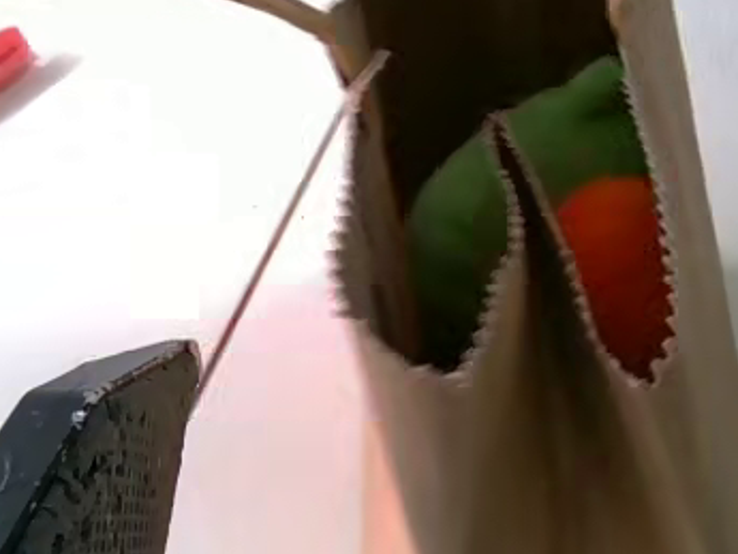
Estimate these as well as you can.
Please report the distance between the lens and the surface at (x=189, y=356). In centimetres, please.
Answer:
I'd say 9.9 centimetres.
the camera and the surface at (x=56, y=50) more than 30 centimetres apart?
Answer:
Yes.
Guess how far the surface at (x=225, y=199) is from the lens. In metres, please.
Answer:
It's 0.328 metres away.
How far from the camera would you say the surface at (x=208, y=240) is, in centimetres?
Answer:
Roughly 31.0 centimetres from the viewpoint.
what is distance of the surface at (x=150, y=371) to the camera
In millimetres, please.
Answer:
Roughly 87 millimetres.
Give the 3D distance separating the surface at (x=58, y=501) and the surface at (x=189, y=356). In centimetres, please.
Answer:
Straight line: 3.5 centimetres.
